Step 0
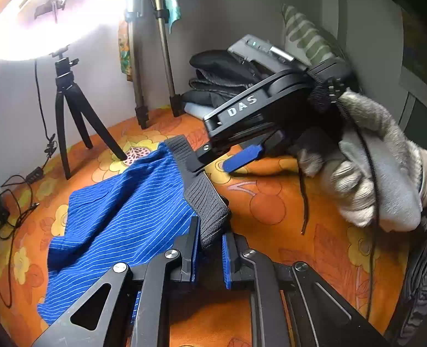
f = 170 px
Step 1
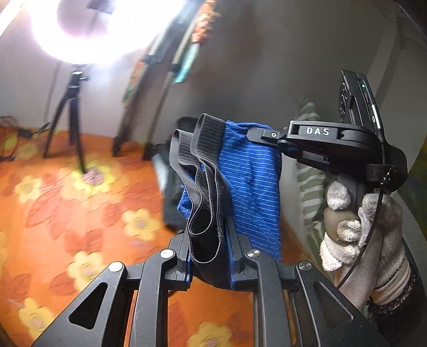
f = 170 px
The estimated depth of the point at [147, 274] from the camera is 6.0 cm.
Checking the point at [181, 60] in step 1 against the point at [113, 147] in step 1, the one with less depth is the point at [181, 60] in step 1.
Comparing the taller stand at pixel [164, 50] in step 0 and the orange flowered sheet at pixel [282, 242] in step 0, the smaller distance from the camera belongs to the orange flowered sheet.
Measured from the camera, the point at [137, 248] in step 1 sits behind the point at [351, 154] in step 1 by 12.6 cm.
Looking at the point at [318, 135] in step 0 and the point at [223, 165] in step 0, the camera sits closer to the point at [318, 135] in step 0.
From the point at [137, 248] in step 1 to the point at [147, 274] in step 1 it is 20.9 cm.
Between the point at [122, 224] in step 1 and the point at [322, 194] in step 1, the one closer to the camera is the point at [122, 224] in step 1.
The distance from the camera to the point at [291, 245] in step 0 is 15.5 cm.
